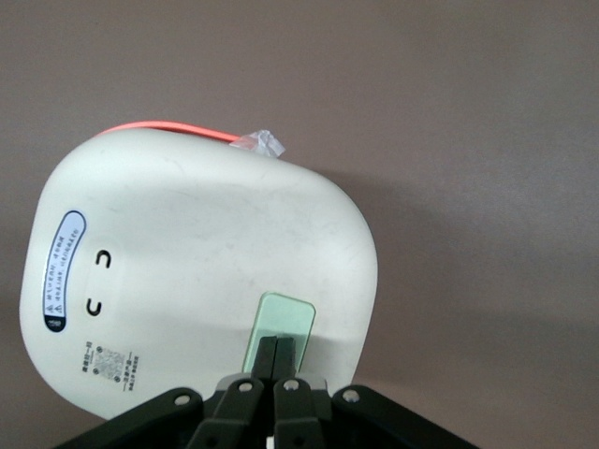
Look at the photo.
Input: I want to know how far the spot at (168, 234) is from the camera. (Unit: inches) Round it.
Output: 7 in
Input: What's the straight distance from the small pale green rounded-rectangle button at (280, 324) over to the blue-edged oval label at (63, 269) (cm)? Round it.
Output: 11 cm
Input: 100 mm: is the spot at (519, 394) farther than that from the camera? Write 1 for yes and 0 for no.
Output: 1
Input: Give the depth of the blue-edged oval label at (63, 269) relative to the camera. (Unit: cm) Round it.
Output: 18 cm
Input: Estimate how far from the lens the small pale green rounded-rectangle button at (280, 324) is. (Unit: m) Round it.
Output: 0.16 m
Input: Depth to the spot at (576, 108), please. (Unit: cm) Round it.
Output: 30 cm
